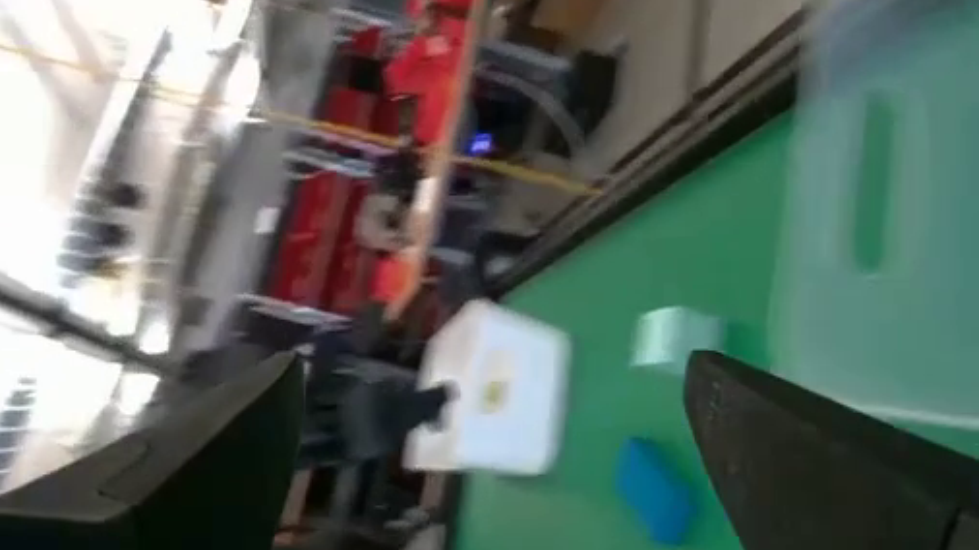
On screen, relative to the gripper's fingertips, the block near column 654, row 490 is lower.
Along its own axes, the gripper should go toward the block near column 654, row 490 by 107 millimeters right and 169 millimeters down.
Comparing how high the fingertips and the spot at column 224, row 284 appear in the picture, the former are lower.
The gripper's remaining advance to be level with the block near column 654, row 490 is 169 millimeters.
